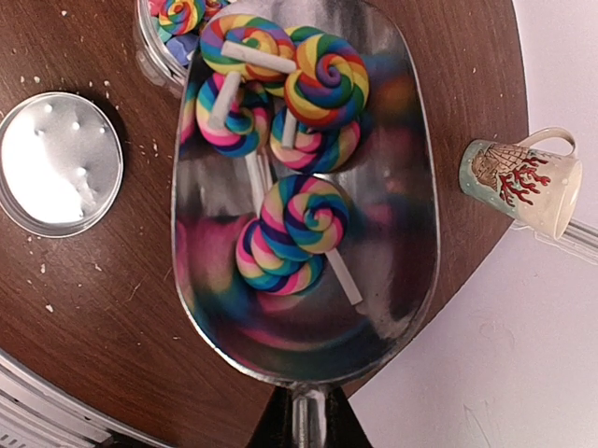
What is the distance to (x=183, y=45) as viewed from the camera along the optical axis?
5.53 inches

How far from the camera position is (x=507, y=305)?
47.4 cm

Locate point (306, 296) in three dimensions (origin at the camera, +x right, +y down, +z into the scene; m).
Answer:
(0.001, 0.029, 0.122)

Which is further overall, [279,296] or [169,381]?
[169,381]

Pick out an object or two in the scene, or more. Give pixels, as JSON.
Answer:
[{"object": "metal scoop", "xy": [392, 232]}]

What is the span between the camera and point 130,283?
0.658 ft

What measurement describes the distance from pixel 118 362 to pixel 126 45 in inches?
9.29

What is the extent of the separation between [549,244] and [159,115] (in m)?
0.694

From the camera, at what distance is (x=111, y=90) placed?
0.153m

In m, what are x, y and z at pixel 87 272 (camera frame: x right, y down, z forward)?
(-0.148, 0.034, 0.180)

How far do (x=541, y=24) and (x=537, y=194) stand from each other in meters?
0.293

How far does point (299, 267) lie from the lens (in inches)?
4.77

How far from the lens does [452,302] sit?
52.6 cm

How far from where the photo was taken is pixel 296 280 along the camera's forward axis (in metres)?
0.121

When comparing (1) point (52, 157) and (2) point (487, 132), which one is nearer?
(1) point (52, 157)

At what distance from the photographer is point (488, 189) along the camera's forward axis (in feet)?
1.051

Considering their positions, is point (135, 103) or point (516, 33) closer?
point (135, 103)

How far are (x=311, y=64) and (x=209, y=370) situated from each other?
0.884 feet
